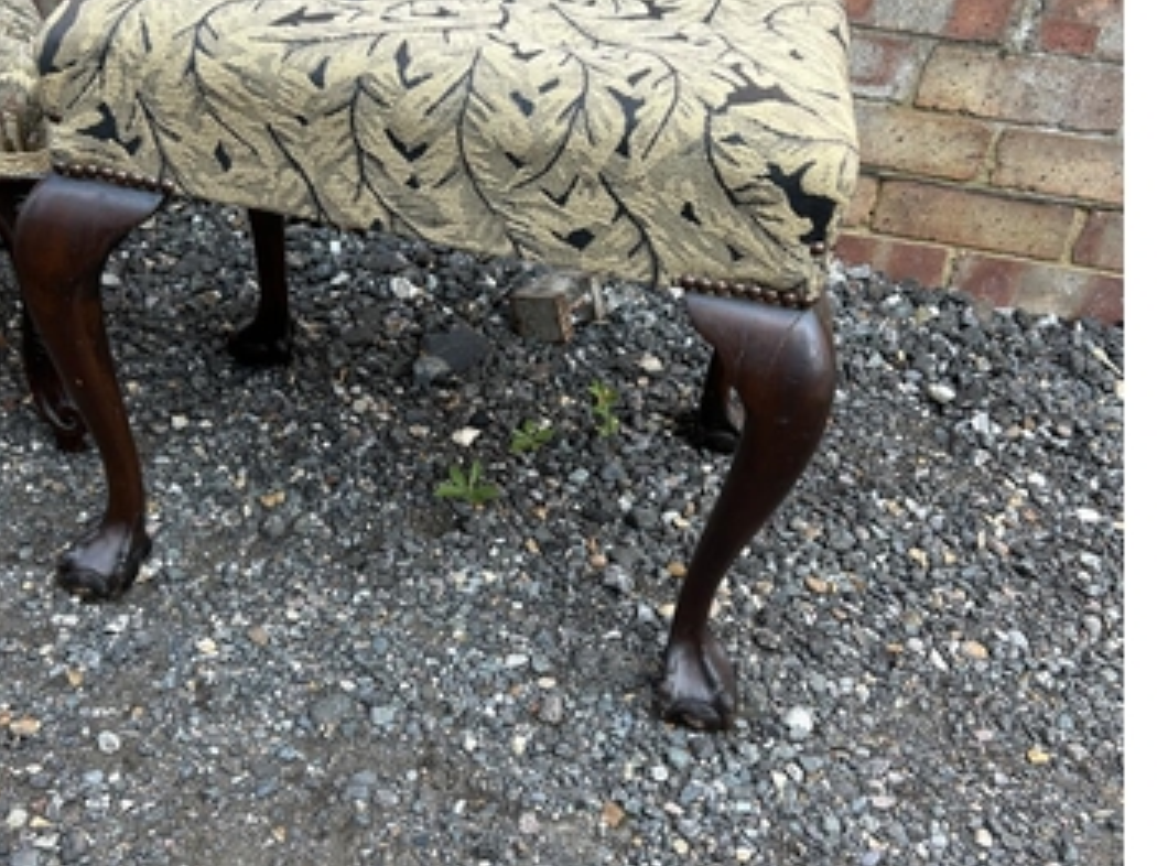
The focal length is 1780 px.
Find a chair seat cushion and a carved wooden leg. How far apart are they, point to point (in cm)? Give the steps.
Chair seat cushion: pixel (471, 84), depth ≈ 114.4 cm
Carved wooden leg: pixel (755, 480), depth ≈ 120.6 cm
Difference in the image plane ≈ 32.0 cm
Depth difference = 120.6 - 114.4 = 6.2 cm
Distance = √(difference in the image plane² + depth difference²) = √(32.0² + 6.2²) = 32.6 cm
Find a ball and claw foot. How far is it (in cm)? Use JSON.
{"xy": [699, 685], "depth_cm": 135.0}
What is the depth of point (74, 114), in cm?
121.1
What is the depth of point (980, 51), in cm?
175.2
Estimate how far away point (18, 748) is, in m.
1.305
